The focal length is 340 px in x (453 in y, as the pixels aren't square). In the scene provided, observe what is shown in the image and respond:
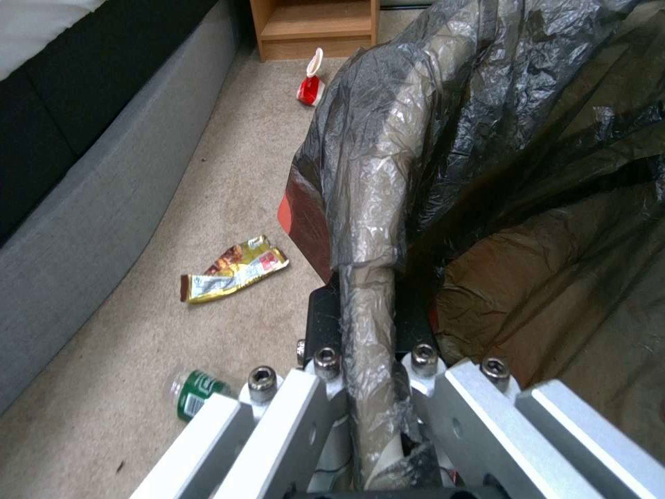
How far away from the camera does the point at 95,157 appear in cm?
59.5

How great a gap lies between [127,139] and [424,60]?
682 millimetres

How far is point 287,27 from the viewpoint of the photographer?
110.1 cm

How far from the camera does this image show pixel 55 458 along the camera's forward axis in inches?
19.17

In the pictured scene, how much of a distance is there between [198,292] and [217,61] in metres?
0.63

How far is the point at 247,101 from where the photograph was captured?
0.99 m

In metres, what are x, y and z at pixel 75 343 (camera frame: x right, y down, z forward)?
(-0.459, 0.122, 0.600)

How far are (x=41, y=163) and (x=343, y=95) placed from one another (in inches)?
22.74

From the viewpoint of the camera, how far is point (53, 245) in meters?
0.54

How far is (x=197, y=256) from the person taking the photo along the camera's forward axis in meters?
0.69

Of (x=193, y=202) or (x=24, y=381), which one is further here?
(x=193, y=202)

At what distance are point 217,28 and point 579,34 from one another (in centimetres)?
106.2

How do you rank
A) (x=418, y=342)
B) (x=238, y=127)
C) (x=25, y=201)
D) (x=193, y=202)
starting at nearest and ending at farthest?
(x=418, y=342) < (x=25, y=201) < (x=193, y=202) < (x=238, y=127)

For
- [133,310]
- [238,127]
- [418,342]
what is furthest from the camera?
[238,127]

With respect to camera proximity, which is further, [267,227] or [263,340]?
[267,227]

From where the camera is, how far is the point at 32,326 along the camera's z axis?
537 mm

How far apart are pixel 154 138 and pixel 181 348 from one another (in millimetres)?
360

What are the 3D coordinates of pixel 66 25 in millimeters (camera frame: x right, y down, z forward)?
(-377, -241, 475)

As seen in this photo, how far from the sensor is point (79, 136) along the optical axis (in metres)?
0.57

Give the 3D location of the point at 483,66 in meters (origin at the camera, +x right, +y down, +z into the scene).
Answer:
(0.060, -0.055, 0.132)

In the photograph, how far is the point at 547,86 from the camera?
0.13 meters

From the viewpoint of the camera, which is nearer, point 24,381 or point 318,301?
point 318,301

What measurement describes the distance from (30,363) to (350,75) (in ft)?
2.20
